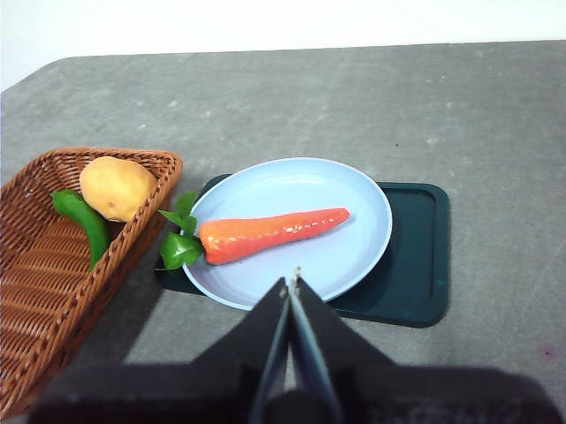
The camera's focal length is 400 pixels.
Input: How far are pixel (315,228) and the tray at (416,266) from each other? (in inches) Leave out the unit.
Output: 3.7
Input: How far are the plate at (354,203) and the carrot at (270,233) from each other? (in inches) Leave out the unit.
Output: 3.8
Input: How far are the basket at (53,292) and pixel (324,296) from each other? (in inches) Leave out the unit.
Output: 10.3
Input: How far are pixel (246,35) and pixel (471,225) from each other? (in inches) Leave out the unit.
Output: 22.2
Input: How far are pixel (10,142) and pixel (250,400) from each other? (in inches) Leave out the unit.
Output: 29.3
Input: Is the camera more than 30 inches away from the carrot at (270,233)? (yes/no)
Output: No.
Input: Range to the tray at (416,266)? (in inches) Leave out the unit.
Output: 13.5
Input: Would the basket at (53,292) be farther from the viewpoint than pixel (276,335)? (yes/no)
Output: Yes.
